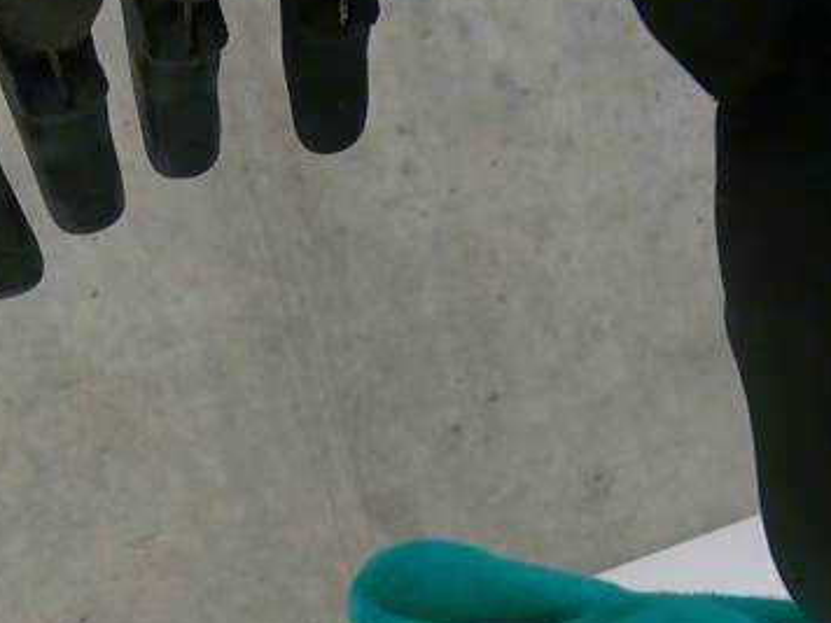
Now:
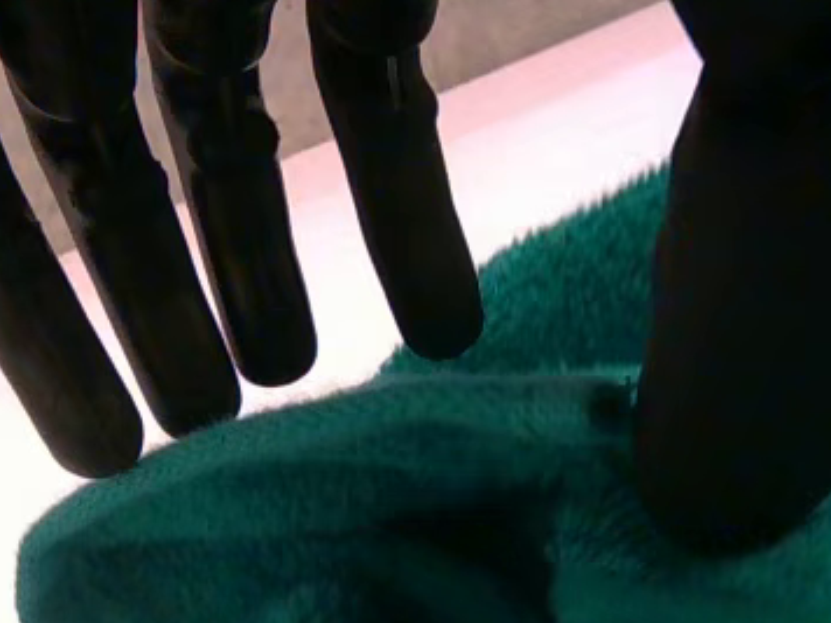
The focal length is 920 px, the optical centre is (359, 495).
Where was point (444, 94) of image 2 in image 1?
out of view
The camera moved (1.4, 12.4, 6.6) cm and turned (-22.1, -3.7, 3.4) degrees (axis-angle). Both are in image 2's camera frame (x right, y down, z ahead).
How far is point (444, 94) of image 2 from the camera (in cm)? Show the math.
Same point in image 1: out of view, so can't triangulate
Depth by eye: about 64.4 cm
